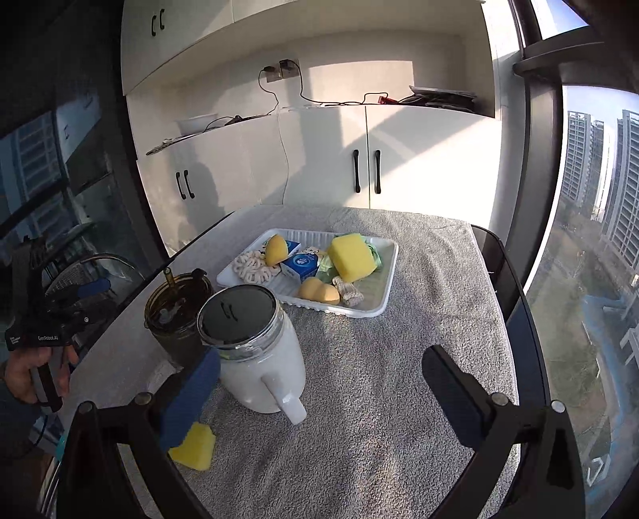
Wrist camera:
How far is the surface at (463, 205) from where the picture was taken? Round it. -> ~60 centimeters
camera to the surface at (469, 226) longer than camera to the surface at (289, 428)? -> Yep
Of the surface at (289, 257) and the surface at (241, 109), which is a longer way from the camera? -> The surface at (241, 109)
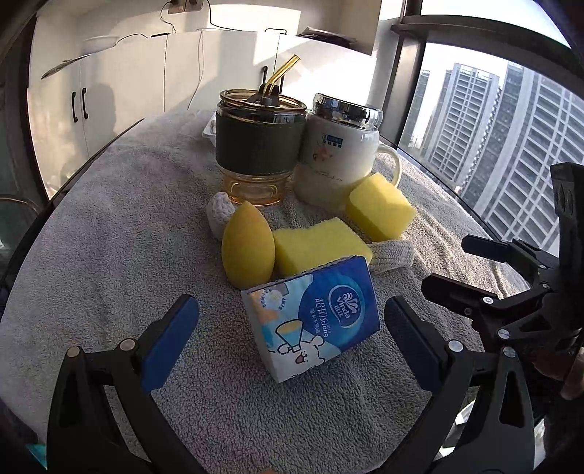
How far is the surface at (257, 314) from where the picture was taken? Round it. -> ~10 centimeters
camera to the surface at (360, 228) longer than camera to the surface at (202, 179)? -> Nope
Of the surface at (431, 197) and the surface at (324, 285), which is a longer way from the camera? -> The surface at (431, 197)
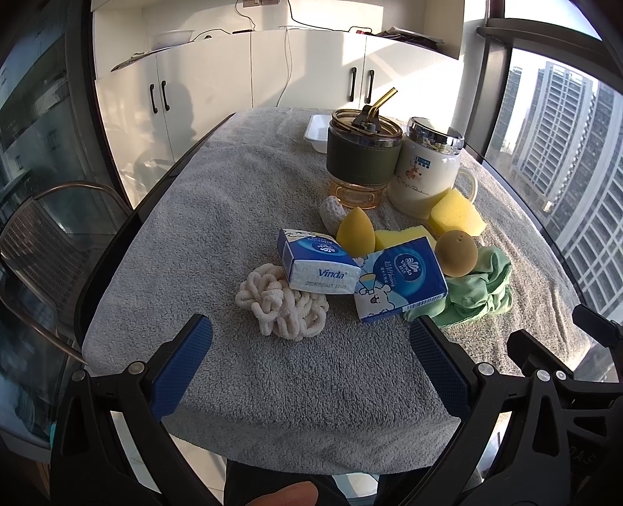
How far is the surface at (224, 312) from where the picture was taken? Round it. -> ~19 centimeters
camera to the surface at (419, 372) longer than camera to the surface at (348, 90)? -> Nope
Of the surface at (239, 183) and the surface at (489, 102), which is a longer way from the camera? -> The surface at (489, 102)
